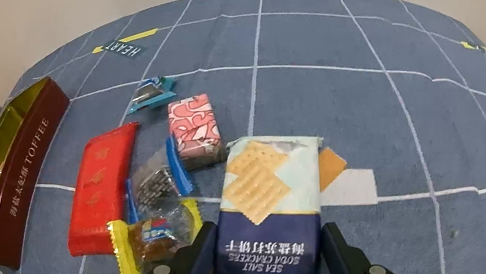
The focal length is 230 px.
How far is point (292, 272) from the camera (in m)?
0.100
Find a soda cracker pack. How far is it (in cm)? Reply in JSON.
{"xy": [270, 224], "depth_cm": 11.0}
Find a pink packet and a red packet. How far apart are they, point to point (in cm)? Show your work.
Pink packet: pixel (195, 127), depth ~ 13.8 cm
Red packet: pixel (98, 191), depth ~ 13.2 cm
Offset in the image plane ~ 8.8 cm
Depth offset = 13.8 - 13.2 = 0.6 cm
Distance = sqrt(offset in the image plane**2 + depth offset**2) = sqrt(8.8**2 + 0.6**2) = 8.8 cm
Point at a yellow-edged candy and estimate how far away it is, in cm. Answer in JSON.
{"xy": [154, 236], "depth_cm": 10.6}
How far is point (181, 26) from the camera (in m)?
0.263
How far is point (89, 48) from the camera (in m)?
0.289
